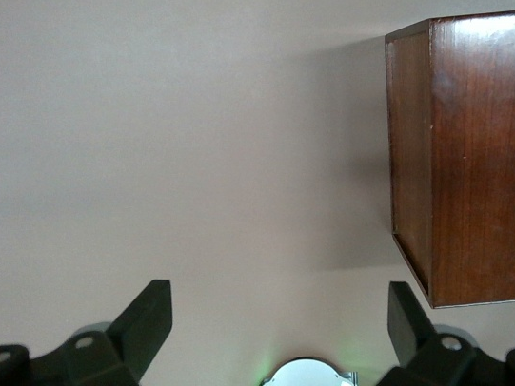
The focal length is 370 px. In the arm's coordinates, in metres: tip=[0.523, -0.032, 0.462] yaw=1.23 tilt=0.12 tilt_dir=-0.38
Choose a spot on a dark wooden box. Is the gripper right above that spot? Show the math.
Dark wooden box: pixel (514, 158)
Going straight down, the gripper lands at: (298, 140)
Error right in the picture: about 0.251 m
Error up in the picture: about 0.008 m (measured parallel to the ground, though from here the point appears below the landing spot)
Picture right, in the arm's axes = (cos(yaw), sin(yaw)) = (cos(1.23), sin(1.23)) = (0.334, 0.942)
Picture up, in the arm's axes = (-sin(yaw), cos(yaw)) = (-0.942, 0.334)
Move = error right * picture right + error up * picture up = 0.251 * (0.334, 0.942) + 0.008 * (-0.942, 0.334) = (0.076, 0.239) m
Goal = tip + move = (0.523, -0.032) + (0.076, 0.239) = (0.599, 0.207) m
Distance to move = sqrt(0.076^2 + 0.239^2) = 0.251 m
Lined up (within 0.02 m)? 0.251 >= 0.02, so no
